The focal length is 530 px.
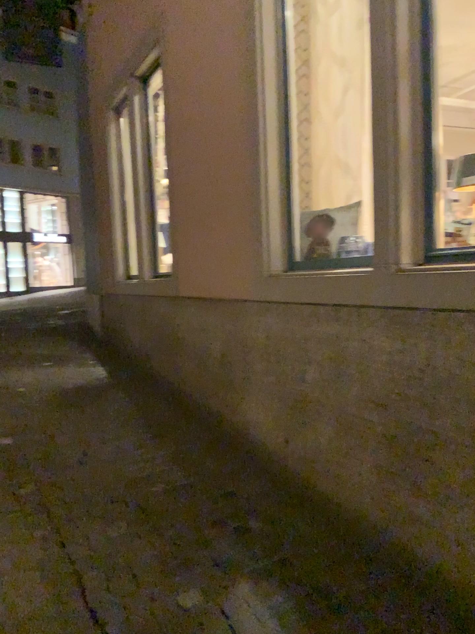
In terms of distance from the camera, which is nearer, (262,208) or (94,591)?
(94,591)

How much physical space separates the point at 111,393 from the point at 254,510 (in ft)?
7.29

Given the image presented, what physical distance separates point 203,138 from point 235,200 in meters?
0.68

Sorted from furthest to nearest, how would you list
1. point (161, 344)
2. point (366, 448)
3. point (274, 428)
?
point (161, 344) → point (274, 428) → point (366, 448)

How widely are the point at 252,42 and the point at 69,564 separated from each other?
2850 millimetres

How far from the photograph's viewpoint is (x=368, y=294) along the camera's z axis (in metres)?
2.28

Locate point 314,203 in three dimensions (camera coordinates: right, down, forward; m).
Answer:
(0.47, -0.65, 3.19)

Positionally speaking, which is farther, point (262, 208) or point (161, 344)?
point (161, 344)

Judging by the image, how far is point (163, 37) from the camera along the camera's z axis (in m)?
4.45

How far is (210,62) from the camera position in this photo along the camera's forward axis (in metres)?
3.58

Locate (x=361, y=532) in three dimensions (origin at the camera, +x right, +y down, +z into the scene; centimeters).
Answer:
(56, 99, 235)

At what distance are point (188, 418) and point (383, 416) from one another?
2002 mm

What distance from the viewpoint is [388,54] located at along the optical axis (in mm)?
2131

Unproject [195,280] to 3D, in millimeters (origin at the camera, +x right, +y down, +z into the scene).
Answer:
(-316, -232, 4055)

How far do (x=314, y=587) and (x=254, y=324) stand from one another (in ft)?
5.03

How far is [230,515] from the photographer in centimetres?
260

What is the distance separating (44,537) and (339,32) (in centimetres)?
305

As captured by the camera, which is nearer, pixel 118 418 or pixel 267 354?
pixel 267 354

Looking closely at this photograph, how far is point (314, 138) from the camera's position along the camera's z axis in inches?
123

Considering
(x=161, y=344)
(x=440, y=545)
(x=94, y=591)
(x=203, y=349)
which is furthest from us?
(x=161, y=344)

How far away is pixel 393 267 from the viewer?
2.16 m

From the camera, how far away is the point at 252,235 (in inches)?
126

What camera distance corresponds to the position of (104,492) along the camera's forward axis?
9.32 ft
